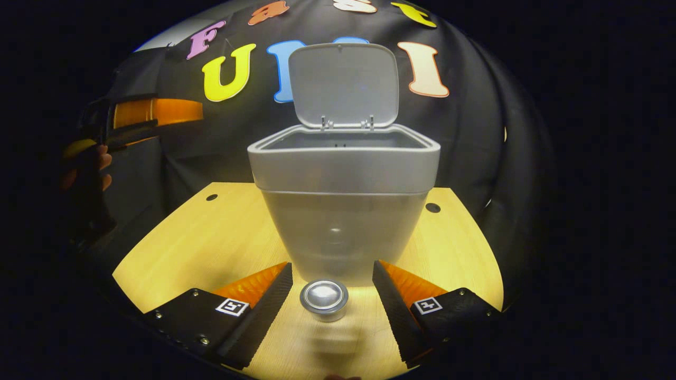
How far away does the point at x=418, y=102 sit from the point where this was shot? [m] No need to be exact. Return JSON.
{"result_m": 0.43}
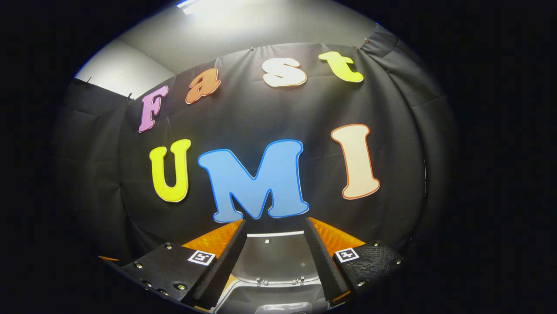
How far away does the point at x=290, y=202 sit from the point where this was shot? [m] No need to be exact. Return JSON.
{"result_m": 0.41}
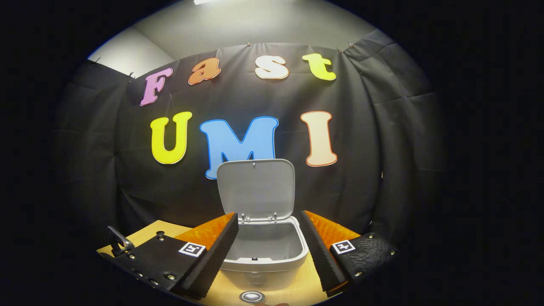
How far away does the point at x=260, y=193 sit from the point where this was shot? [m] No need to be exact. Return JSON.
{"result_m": 0.33}
